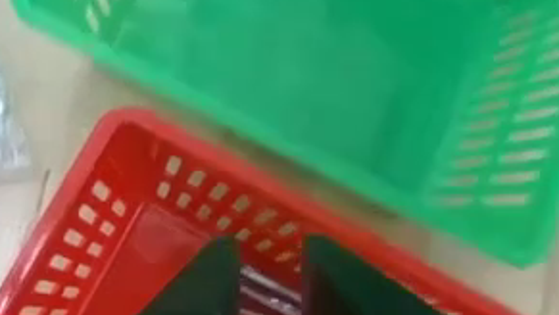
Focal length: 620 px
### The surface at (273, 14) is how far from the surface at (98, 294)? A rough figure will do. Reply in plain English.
The surface at (273, 14) lies at a distance from the surface at (98, 294) of about 11 cm.

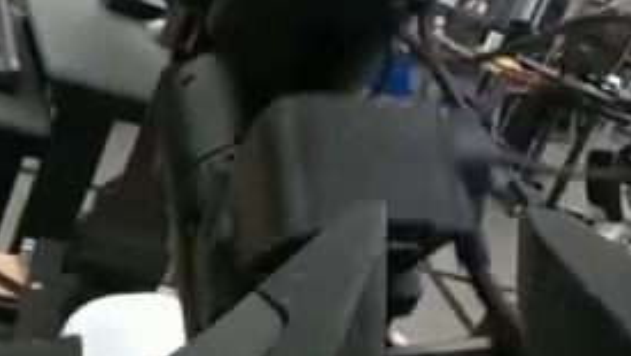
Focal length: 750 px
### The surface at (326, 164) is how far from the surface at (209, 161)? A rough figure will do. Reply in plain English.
The surface at (326, 164) lies at a distance from the surface at (209, 161) of about 6 cm.

